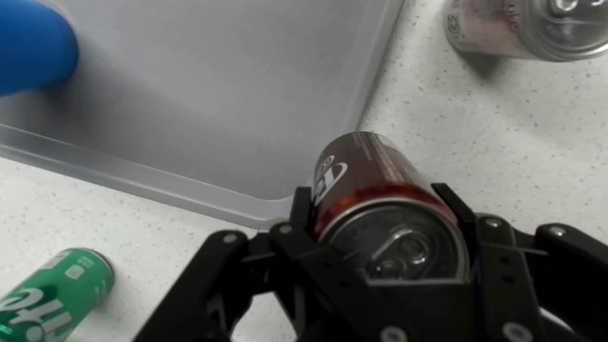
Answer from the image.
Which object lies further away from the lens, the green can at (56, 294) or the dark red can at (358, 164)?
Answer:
The green can is further away.
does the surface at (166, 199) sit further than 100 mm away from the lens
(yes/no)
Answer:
Yes.
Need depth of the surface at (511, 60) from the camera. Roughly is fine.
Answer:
About 249 mm from the camera.
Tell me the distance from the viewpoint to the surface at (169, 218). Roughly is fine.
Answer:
Roughly 307 mm from the viewpoint.
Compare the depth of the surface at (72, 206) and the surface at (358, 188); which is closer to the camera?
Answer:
Looks like the surface at (358, 188).
